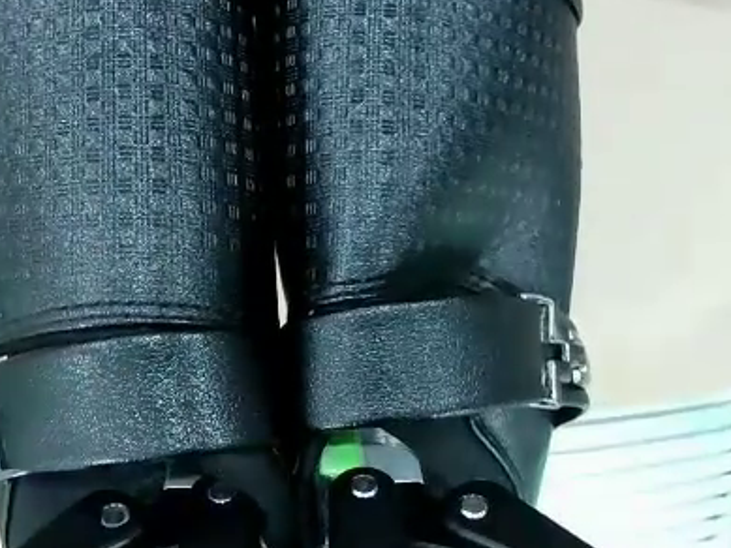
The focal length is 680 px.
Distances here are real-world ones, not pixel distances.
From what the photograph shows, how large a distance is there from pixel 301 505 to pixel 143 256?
0.051m

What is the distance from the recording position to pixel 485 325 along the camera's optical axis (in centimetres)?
11.8

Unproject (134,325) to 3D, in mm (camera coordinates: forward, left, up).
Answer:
(108, 38, -9)

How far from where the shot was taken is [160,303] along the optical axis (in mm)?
109

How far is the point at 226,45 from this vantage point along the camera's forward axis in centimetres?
11.8

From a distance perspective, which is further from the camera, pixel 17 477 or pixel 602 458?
pixel 602 458

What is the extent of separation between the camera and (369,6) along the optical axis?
4.61 inches

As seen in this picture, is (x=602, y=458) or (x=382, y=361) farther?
(x=602, y=458)

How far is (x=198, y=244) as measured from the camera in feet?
0.370

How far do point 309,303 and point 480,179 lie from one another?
38mm

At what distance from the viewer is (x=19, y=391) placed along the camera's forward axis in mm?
104

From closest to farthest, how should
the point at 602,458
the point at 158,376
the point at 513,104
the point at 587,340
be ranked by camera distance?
the point at 158,376, the point at 513,104, the point at 587,340, the point at 602,458

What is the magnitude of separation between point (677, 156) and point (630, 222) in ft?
0.166

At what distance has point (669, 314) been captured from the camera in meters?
0.408

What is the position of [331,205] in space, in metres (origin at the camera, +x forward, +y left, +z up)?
(0.120, 0.006, 0.012)

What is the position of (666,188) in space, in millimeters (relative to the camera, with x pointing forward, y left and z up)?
(383, -182, 49)

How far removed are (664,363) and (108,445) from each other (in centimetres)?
39.5

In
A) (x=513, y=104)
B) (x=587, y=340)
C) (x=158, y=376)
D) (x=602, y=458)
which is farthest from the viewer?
(x=602, y=458)

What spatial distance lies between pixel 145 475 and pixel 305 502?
0.028m

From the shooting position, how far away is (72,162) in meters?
0.106

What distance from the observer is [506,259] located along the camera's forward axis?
0.126 metres

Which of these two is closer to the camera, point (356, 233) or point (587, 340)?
point (356, 233)

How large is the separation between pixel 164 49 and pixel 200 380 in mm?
57
